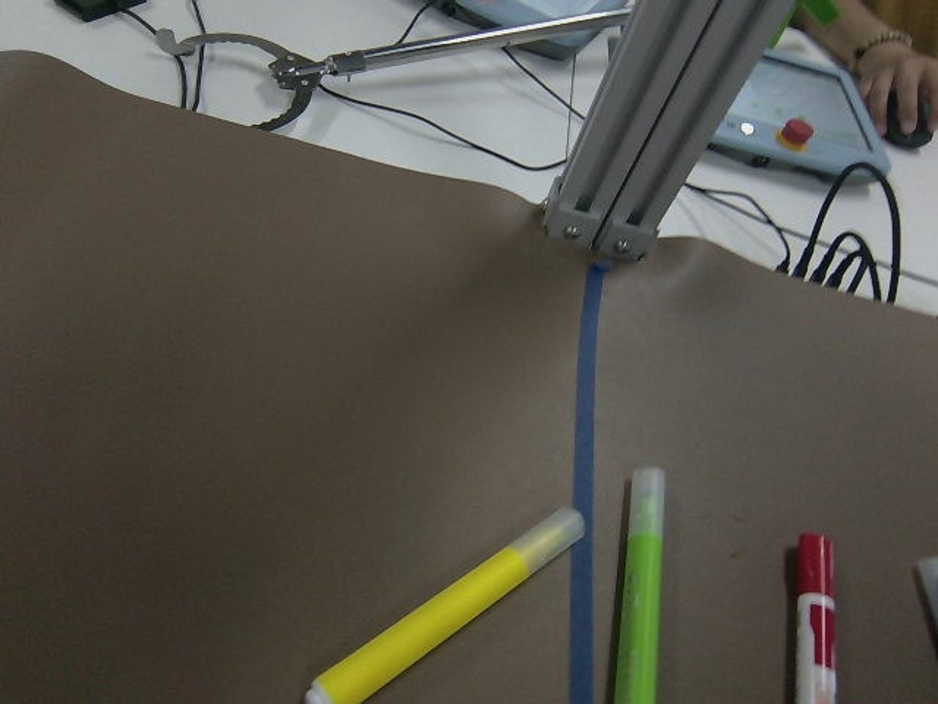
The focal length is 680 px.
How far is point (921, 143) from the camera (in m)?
0.828
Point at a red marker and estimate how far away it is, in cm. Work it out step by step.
Position in the image: (815, 558)
Edge pixels: (798, 618), (834, 618)
Size in the image = 834 - 798 = 36 px
Physical size ≈ 1.6 cm
Depth = focal length × physical size / size in the image = 680 × 1.6 / 36 = 30.2 cm
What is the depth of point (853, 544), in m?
0.341
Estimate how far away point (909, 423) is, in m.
0.402
